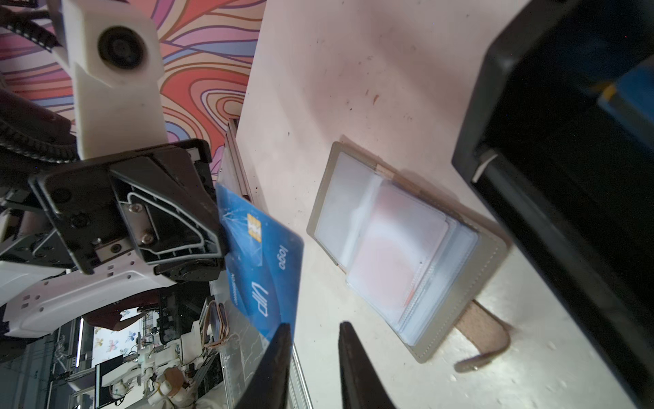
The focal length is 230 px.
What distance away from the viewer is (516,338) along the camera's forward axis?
12.3cm

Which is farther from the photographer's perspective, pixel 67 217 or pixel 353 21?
pixel 353 21

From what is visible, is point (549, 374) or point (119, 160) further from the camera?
point (119, 160)

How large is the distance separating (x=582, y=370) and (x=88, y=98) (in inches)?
10.86

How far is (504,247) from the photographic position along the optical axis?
0.123m

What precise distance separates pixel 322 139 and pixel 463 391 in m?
0.230

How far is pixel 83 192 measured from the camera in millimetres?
129

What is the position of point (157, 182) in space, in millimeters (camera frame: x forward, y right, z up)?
(129, -89, 11)

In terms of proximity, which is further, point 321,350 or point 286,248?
point 321,350

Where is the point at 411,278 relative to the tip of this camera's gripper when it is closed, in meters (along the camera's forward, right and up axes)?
(0.066, 0.068, 0.002)

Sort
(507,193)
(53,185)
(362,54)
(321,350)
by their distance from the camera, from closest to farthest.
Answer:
1. (507,193)
2. (53,185)
3. (362,54)
4. (321,350)

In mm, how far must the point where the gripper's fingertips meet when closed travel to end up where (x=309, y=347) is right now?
239

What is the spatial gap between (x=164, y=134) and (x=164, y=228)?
6.7 centimetres

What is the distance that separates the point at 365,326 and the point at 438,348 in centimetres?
7.1

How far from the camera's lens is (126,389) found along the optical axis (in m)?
0.798

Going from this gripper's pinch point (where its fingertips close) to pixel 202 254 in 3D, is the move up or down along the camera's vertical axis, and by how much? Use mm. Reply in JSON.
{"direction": "up", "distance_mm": 24}

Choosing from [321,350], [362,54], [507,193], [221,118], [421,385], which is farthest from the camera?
[221,118]

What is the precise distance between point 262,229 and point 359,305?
160mm

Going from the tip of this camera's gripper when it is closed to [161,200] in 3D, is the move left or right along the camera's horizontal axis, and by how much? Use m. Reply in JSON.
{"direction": "left", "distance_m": 0.086}

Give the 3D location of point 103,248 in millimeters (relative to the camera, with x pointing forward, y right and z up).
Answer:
(151, -141, -27)

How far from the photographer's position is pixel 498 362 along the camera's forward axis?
129 mm

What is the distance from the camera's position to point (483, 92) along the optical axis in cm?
7.2

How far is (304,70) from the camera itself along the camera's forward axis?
0.282 meters

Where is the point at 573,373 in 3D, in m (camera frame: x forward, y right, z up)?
(0.106, 0.120, -0.073)

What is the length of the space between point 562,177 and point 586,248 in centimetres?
4.9

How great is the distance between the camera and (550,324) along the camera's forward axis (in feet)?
0.366

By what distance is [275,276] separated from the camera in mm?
103
